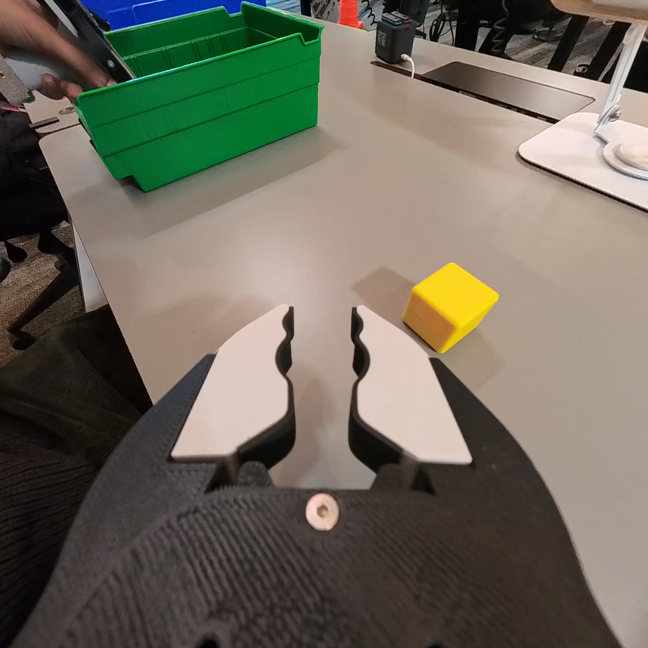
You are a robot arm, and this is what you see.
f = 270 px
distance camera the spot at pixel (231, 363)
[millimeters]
91
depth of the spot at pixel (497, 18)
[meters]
1.432
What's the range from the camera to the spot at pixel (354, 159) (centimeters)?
35.4
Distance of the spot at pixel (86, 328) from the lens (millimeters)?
335
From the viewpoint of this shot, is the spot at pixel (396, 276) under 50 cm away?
yes
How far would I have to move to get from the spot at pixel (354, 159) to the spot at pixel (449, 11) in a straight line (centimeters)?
211.2
